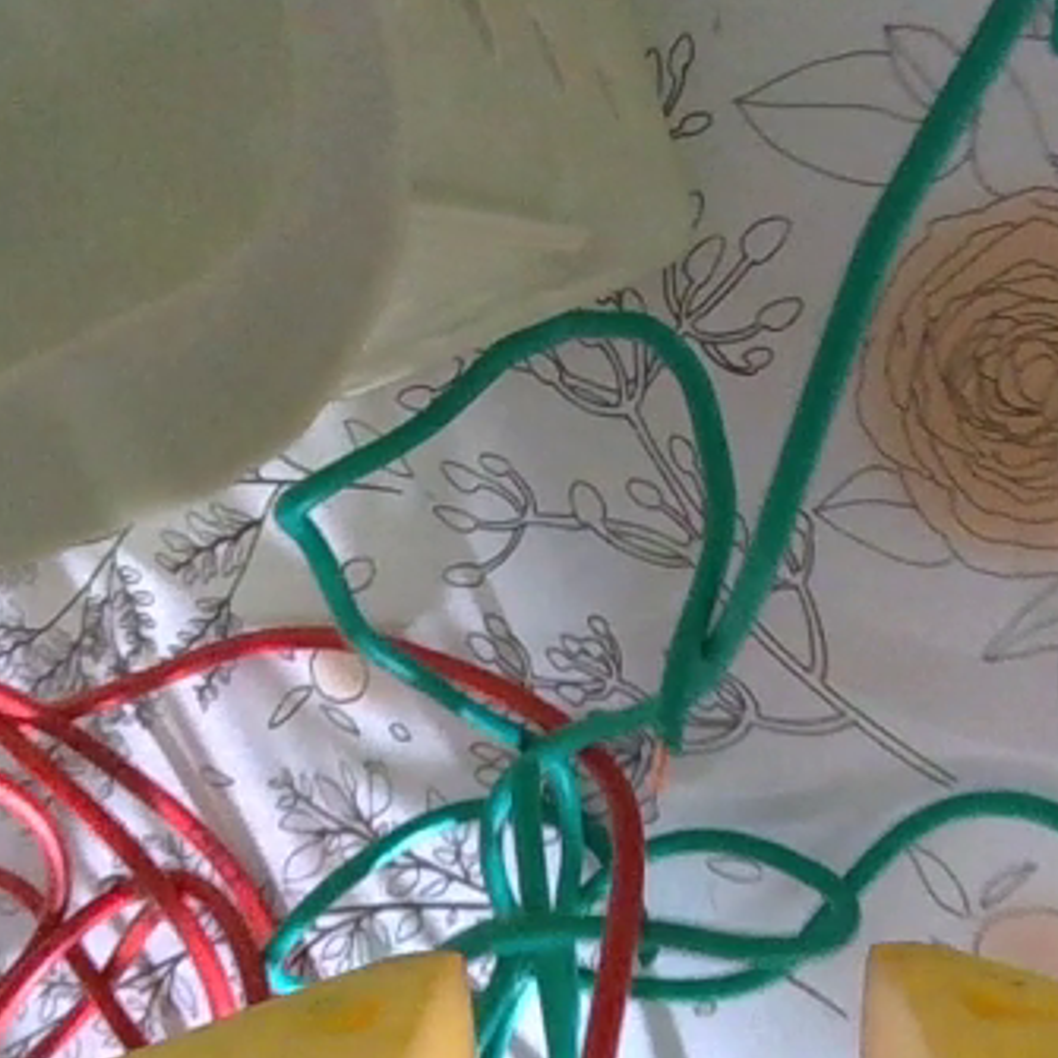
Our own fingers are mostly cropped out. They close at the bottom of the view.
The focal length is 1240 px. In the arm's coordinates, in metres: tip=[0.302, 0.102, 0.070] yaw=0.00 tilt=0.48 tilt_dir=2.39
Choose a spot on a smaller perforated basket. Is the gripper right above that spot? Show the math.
Smaller perforated basket: at (93, 127)
Where the gripper would land: (830, 787)
Error right in the image ≈ -0.097 m
Error up in the image ≈ 0.083 m
Image right, in the arm's axes = (cos(yaw), sin(yaw)) = (cos(0.00), sin(0.00)) = (1.000, 0.000)
Image up, in the arm's axes = (-sin(yaw), cos(yaw)) = (0.000, 1.000)
Move = error right · image right + error up · image up = -0.097 · (1.000, 0.000) + 0.083 · (0.000, 1.000) = (-0.097, 0.083) m
New position = tip + move = (0.302, 0.102) + (-0.097, 0.083) = (0.205, 0.185) m
Length of the move = √((-0.097)² + 0.083²) = 0.128 m
Lined up (within 0.02 m)? 0.128 ≥ 0.02, so no
